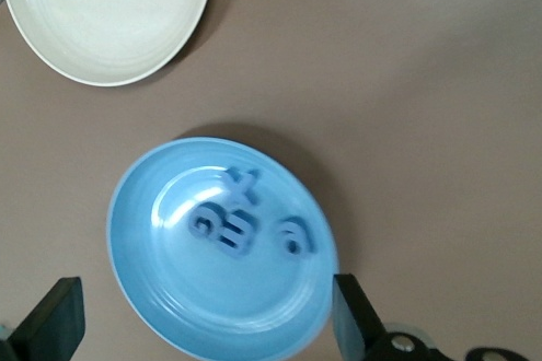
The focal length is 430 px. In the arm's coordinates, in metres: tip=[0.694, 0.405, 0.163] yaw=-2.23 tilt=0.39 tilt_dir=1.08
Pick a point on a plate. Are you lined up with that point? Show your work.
Plate: pixel (225, 257)
Going straight down, the gripper lands at: (303, 171)
Offset right in the image ≈ -0.059 m
Offset up in the image ≈ -0.074 m
Image right, in the arm's axes = (cos(yaw), sin(yaw)) = (cos(-2.23), sin(-2.23)) = (-0.612, -0.790)
Image up, in the arm's axes = (-sin(yaw), cos(yaw)) = (0.790, -0.612)
Move = offset right * image right + offset up * image up = -0.059 * (-0.612, -0.790) + (-0.074) * (0.790, -0.612) = (-0.022, 0.092) m
Goal = tip + move = (0.694, 0.405) + (-0.022, 0.092) = (0.672, 0.497) m
Length of the move = sqrt((-0.022)^2 + 0.092^2) = 0.095 m
Lined up (within 0.02 m)? 0.095 >= 0.02, so no
